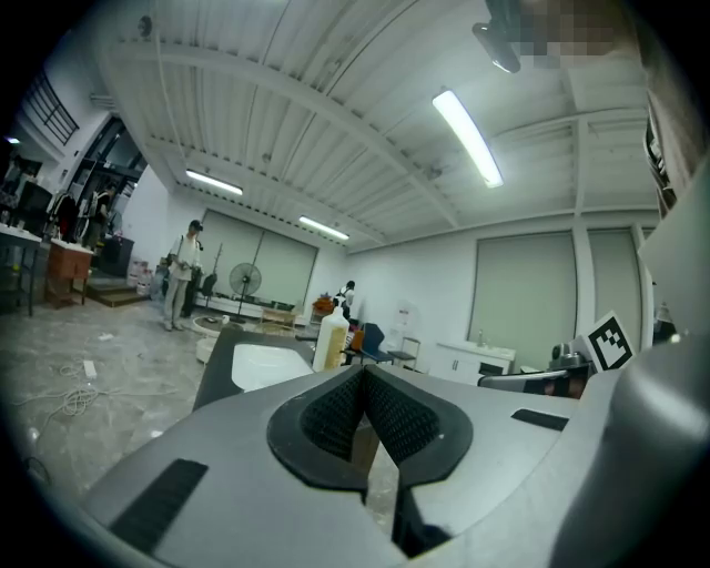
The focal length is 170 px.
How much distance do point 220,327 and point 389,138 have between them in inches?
117.82

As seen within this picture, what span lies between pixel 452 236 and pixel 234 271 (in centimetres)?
522.5

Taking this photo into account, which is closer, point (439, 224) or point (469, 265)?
point (469, 265)

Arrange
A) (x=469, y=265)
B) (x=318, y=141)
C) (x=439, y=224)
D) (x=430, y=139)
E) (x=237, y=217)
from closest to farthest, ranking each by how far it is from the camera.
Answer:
(x=430, y=139), (x=318, y=141), (x=469, y=265), (x=439, y=224), (x=237, y=217)

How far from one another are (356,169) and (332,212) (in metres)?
1.403

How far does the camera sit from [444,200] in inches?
95.75

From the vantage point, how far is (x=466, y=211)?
2607mm

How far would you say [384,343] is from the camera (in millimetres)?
3544

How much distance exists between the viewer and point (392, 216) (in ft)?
11.302

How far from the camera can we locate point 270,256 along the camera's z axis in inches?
178.81

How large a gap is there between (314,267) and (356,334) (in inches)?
109.45

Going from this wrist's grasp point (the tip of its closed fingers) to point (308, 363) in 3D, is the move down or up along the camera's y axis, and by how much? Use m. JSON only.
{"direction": "down", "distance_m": 0.315}

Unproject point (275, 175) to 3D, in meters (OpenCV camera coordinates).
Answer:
(-1.603, -2.011, 2.634)

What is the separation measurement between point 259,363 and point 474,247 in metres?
3.439

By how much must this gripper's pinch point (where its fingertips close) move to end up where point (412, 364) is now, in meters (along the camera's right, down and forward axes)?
(0.940, 1.472, 2.790)

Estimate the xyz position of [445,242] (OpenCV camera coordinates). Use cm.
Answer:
(174.4, -84.9, 323.6)

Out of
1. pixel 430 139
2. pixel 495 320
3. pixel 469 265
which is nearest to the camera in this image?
pixel 430 139

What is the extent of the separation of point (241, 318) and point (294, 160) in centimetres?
381.2

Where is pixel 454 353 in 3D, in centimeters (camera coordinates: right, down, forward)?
(128.6, 97.6, 206.3)

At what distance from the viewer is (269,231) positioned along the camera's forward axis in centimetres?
447.2

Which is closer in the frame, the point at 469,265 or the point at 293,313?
the point at 469,265

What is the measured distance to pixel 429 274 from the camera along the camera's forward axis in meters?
3.327

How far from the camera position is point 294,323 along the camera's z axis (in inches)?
172.25

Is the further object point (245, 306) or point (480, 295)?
point (245, 306)

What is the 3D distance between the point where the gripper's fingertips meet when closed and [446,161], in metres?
2.161

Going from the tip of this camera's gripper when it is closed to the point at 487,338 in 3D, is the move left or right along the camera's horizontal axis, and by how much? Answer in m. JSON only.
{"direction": "right", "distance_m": 1.967}

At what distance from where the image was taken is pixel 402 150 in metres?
1.762
